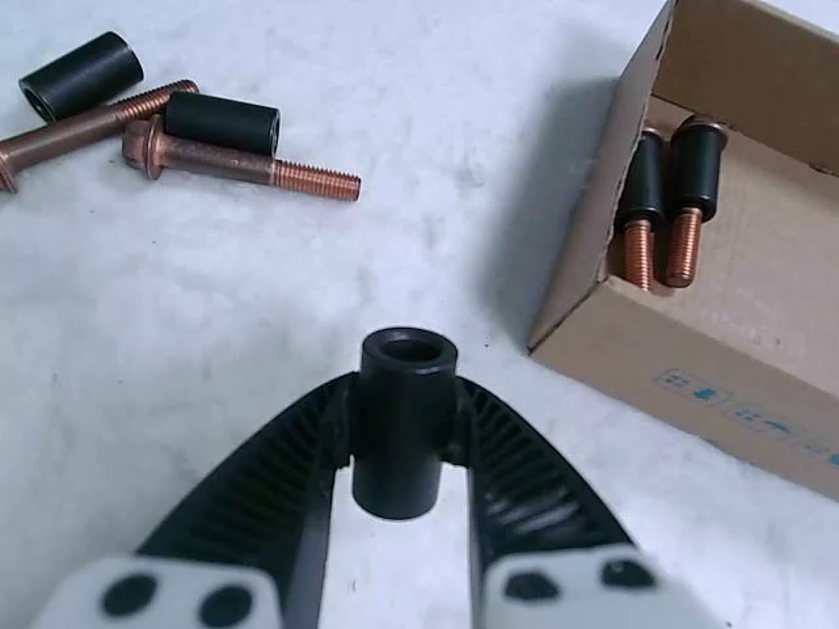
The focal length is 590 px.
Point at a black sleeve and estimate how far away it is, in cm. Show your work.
Position in the image: (404, 419)
Edge pixels: (397, 521), (409, 328)
Span in the image = sqrt((409 - 397)^2 + (521 - 328)^2) = 193 px
Real span: about 4.2 cm
Depth = focal length * real span / span in the image = 590 * 4.2 / 193 = 12.8 cm
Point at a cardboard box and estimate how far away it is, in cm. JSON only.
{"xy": [695, 355], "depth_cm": 15.0}
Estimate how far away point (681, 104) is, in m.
0.25
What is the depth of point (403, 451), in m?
0.12
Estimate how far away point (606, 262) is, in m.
0.20
